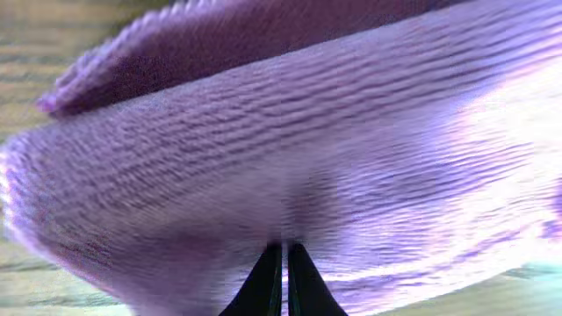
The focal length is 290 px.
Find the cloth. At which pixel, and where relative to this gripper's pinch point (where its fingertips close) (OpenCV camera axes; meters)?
(290,132), offset (0.003, -0.041, -0.018)

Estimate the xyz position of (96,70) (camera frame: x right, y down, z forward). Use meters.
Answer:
(-0.047, -0.022, 0.071)

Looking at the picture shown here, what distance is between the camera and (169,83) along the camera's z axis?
75 millimetres

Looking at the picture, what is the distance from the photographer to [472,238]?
10.3cm

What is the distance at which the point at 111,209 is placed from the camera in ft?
0.257

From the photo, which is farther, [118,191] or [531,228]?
[531,228]

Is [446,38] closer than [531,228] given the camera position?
Yes

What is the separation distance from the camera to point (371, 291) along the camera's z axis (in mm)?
104

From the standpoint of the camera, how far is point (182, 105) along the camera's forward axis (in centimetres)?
7.5

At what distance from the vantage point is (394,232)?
0.303 feet

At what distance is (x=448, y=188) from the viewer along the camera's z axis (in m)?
0.091

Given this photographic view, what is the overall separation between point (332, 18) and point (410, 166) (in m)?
0.048

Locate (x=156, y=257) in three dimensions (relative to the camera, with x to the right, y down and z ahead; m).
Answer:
(-0.039, 0.030, 0.087)

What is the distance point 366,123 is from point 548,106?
2.26 inches

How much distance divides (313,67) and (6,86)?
0.081 meters

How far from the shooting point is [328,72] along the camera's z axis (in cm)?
7.4

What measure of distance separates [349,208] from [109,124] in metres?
0.071
